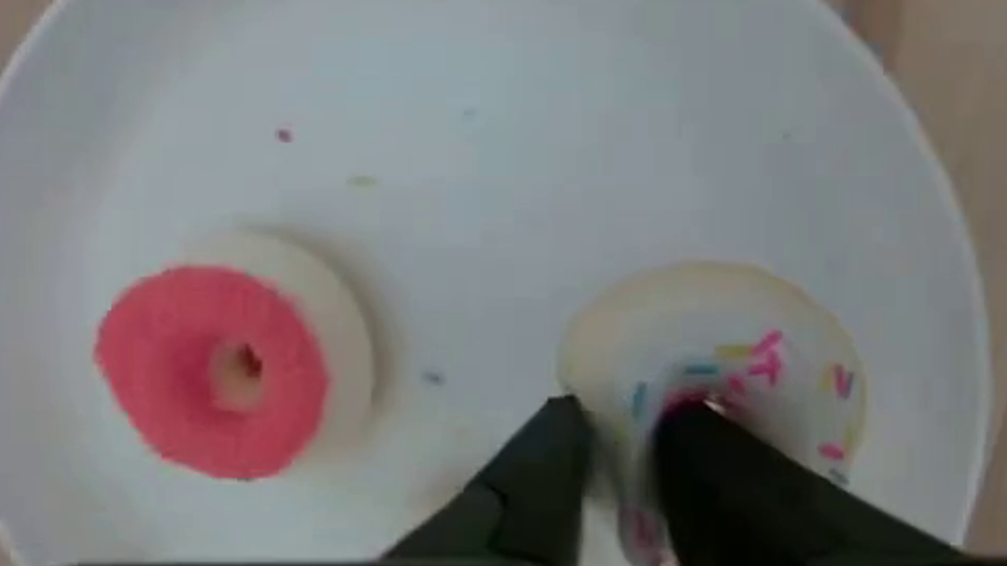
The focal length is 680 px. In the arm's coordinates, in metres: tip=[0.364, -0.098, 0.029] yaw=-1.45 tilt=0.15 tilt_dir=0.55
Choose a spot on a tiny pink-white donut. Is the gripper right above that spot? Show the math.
Tiny pink-white donut: at (758, 357)
Going straight down, the gripper lands at: (615, 409)
Error right in the picture ≈ 0.020 m
Error up in the picture ≈ 0.011 m
Picture right, in the arm's axes = (cos(yaw), sin(yaw)) = (cos(-1.45), sin(-1.45)) = (0.121, -0.993)
Picture up, in the arm's axes = (-sin(yaw), cos(yaw)) = (0.993, 0.121)
Move = error right · picture right + error up · picture up = 0.020 · (0.121, -0.993) + 0.011 · (0.993, 0.121) = (0.013, -0.019) m
New position = tip + move = (0.364, -0.098) + (0.013, -0.019) = (0.377, -0.117) m
Length of the move = √(0.013² + (-0.019)²) = 0.023 m
Lined up (within 0.02 m)? 0.023 ≥ 0.02, so no
